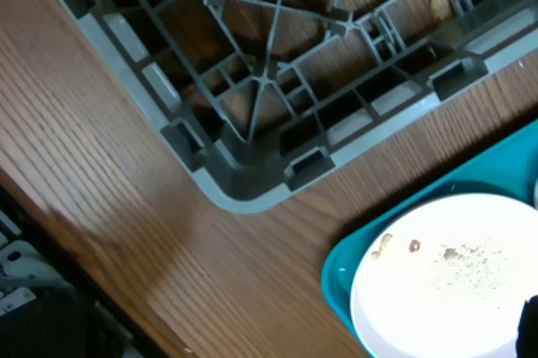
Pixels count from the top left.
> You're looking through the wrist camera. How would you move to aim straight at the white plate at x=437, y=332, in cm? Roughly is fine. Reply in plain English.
For a straight-on approach to the white plate at x=437, y=332, shift the end effector 12 cm right and 25 cm down.
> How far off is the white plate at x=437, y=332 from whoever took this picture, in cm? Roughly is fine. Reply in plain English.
By my estimate, the white plate at x=437, y=332 is 41 cm from the camera.
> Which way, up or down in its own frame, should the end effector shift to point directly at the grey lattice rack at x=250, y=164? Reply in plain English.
In gripper coordinates, pointing straight at the grey lattice rack at x=250, y=164 requires the gripper to move down.
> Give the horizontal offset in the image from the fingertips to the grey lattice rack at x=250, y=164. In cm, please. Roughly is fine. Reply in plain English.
The left-right offset of the grey lattice rack at x=250, y=164 with respect to the end effector is 3 cm left.
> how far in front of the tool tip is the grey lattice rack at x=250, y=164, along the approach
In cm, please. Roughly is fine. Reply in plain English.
For the fingertips to be even with the grey lattice rack at x=250, y=164, the arm must advance 19 cm.
